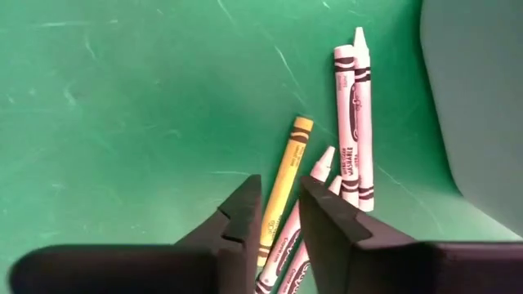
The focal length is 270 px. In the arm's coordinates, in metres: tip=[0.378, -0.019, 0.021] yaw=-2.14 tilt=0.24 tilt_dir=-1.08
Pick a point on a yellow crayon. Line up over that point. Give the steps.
Yellow crayon: at (298, 138)
Spot straight below the gripper: (275, 177)
Gap right in the image ≈ 0.011 m
Gap up in the image ≈ 0.019 m
Image right, in the arm's axes = (cos(yaw), sin(yaw)) = (cos(-2.14), sin(-2.14)) = (-0.539, -0.842)
Image up, in the arm's axes = (-sin(yaw), cos(yaw)) = (0.842, -0.539)
Move = gap right * image right + gap up * image up = 0.011 * (-0.539, -0.842) + 0.019 * (0.842, -0.539) = (0.010, -0.020) m
Target = tip + move = (0.378, -0.019) + (0.010, -0.020) = (0.388, -0.039) m
Distance to move = sqrt(0.010^2 + (-0.020)^2) = 0.022 m
Lined up to begin with (within 0.02 m)? 0.022 >= 0.02, so no
